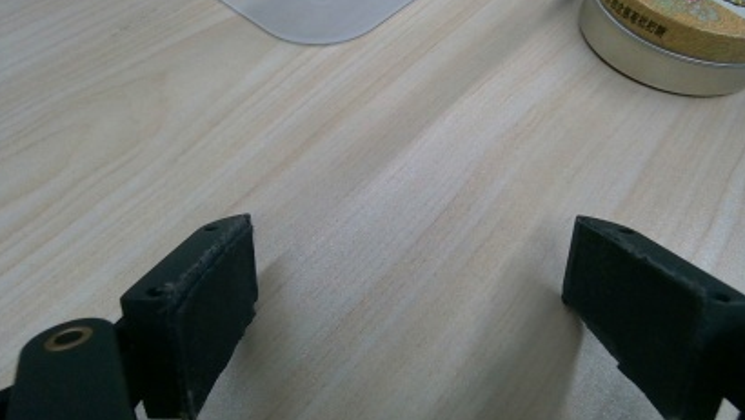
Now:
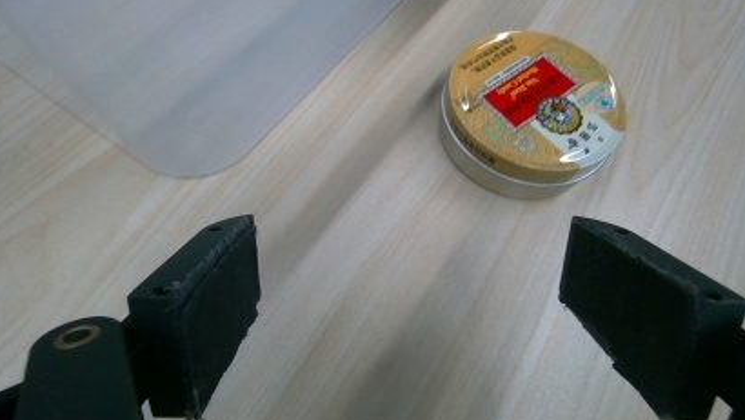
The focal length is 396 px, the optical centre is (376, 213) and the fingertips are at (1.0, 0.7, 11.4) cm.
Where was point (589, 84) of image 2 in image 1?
out of view
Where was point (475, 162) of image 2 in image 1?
[635, 40]
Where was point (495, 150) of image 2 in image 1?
[668, 15]
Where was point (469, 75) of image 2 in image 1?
out of view
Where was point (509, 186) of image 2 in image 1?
[676, 69]
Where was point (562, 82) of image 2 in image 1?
out of view
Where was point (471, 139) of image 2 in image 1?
[636, 7]
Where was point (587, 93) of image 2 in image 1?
out of view
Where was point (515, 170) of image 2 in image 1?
[691, 40]
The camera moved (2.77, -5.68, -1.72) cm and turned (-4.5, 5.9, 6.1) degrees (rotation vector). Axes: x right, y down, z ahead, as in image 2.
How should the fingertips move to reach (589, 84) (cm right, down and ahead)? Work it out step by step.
Same point in image 1: out of view, so can't triangulate
Depth ≈ 15.7 cm
Right of the camera = (x - centre x) * depth / focal length = (589 - 376) * 15.7 / 396 = 8.4 cm
Down from the camera = (y - centre y) * depth / focal length = (84 - 213) * 15.7 / 396 = -5.1 cm
Offset = (right, down, depth) - fingertips = (8.4, -5.1, 15.7) - (1.0, 0.7, 11.4) = (7.4, -5.8, 4.3) cm
If I closed now, would that point be between the fingertips? no
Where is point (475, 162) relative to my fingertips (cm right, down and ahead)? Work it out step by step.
Same point in image 1: (635, 40)
Lens distortion: small
Without the rotation = (635, 40) rotated by (4.5, -5.9, -6.1) degrees = (569, -11)
Parallax in y = -11 - 162 = -173 px
Pixels from centre = -11 - 213 = -224 px
Depth = (focal length * move down - pixels from centre * move ahead) / parallax = (396 * (-5.68) - (-224) * (-1.72)) / (-173) = (-2249.28 - 385.28) / (-173) = -2634.56 / (-173) = 15.2 cm
Right of the camera = (x - centre x) * depth / focal length = (475 - 376) * 15.2 / 396 = 3.8 cm
Down from the camera = (y - centre y) * depth / focal length = (162 - 213) * 15.2 / 396 = -2.0 cm
Offset = (right, down, depth) - fingertips = (3.8, -2.0, 15.2) - (1.0, 0.7, 11.4) = (2.8, -2.7, 3.8) cm
If I closed now, would that point be between the fingertips? no
